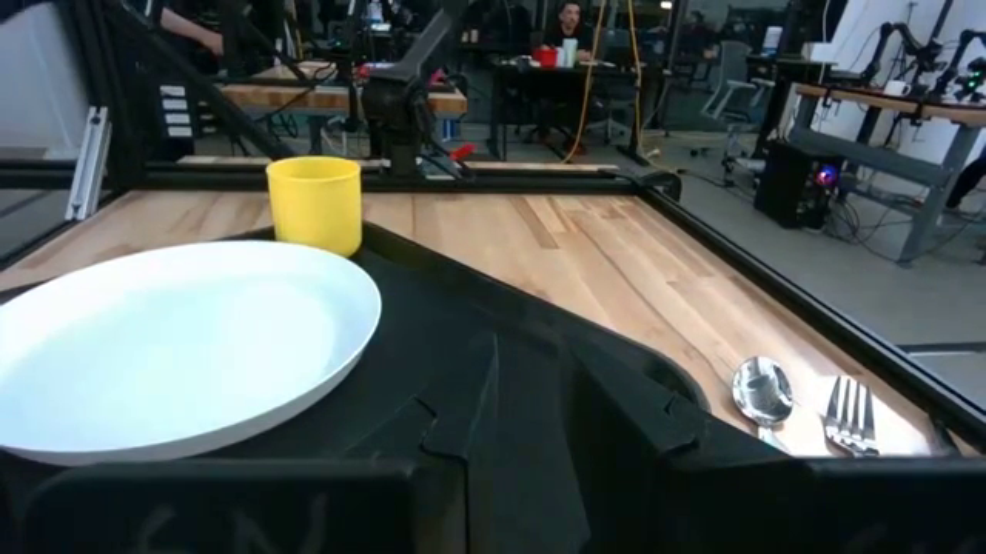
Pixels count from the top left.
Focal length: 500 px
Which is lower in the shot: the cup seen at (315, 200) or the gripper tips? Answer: The gripper tips.
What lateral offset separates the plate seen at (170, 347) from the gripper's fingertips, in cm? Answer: Left: 24.4 centimetres.
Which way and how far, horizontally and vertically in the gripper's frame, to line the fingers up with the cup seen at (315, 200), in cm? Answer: Left: 17.5 centimetres / down: 4.3 centimetres.
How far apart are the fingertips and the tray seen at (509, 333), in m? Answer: 0.306 metres.
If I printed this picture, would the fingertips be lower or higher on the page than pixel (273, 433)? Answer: Higher.
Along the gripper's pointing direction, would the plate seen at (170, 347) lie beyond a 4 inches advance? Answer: Yep.
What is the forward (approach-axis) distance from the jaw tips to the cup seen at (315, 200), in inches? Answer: 14.4 inches.
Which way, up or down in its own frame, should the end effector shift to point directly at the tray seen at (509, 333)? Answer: Down.
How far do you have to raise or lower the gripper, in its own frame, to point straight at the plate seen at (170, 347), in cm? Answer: Down: 12.0 centimetres.
